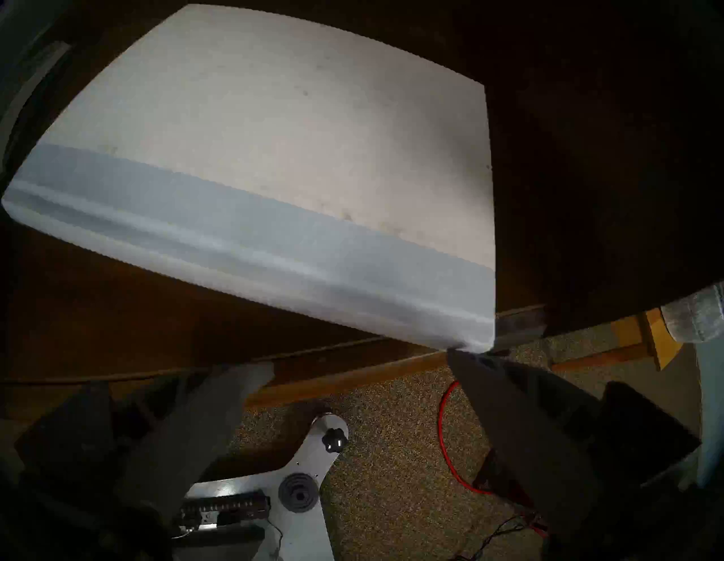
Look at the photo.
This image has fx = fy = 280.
Question: how far behind the skewed white book at x=275, y=137, depth-wise, is the surface at x=389, y=33?
Answer: Approximately 0.103 m.

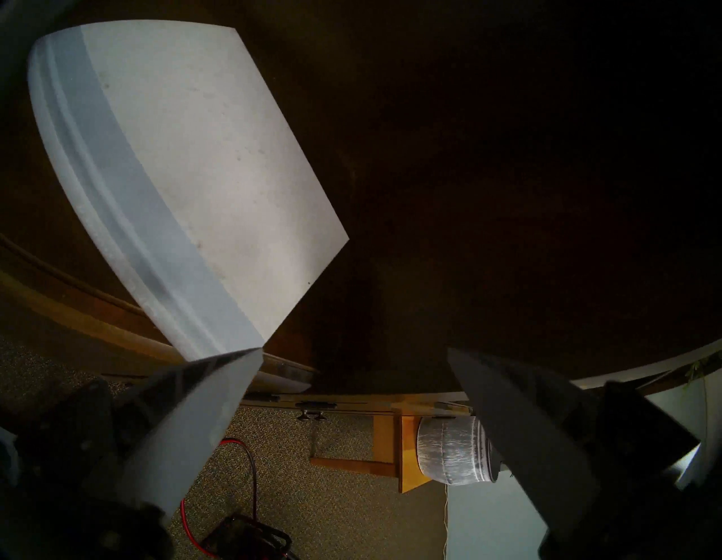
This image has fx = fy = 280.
Question: how far behind the surface at x=122, y=294, depth-wise, is the surface at x=391, y=263?
Answer: Approximately 0.146 m.

